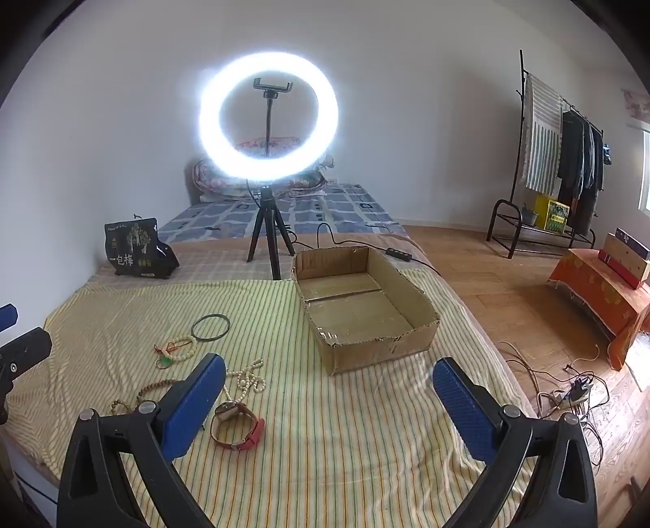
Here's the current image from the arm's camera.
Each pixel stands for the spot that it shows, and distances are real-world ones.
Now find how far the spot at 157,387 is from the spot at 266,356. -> roughly 6.8 inches
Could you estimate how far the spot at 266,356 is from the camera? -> roughly 13.5 inches
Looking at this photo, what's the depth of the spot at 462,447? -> roughly 8.4 inches
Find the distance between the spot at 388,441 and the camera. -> roughly 9.2 inches
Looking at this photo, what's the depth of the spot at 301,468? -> roughly 8.2 inches
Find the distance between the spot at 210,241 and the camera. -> roughly 27.7 inches
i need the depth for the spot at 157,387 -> roughly 10.6 inches
